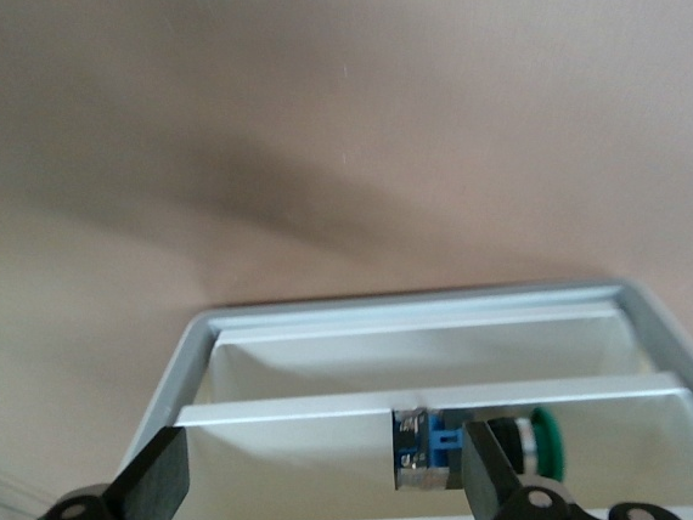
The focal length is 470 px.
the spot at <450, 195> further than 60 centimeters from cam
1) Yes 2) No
2
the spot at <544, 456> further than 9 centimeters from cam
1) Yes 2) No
1
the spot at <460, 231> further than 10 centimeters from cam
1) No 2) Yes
2
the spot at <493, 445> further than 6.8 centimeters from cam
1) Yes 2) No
1
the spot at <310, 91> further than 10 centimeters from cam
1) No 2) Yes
2
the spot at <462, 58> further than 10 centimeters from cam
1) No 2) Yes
2
